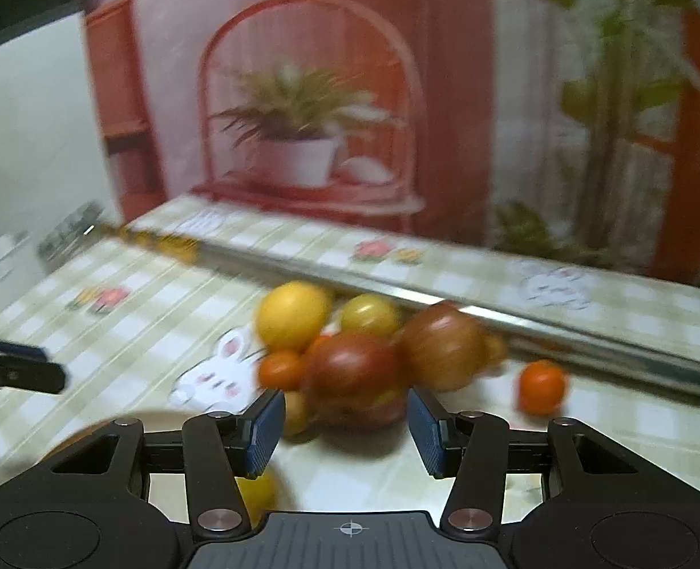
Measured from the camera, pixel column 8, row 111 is 110.3 cm away.
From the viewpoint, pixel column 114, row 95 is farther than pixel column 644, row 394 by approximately 54.5 cm.
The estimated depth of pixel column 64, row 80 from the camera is 112.7 cm.
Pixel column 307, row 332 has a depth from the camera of 34.5 cm.
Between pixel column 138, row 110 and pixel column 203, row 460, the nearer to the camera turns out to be pixel column 203, row 460.
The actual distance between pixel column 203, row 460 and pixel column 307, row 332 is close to 27.1 cm.
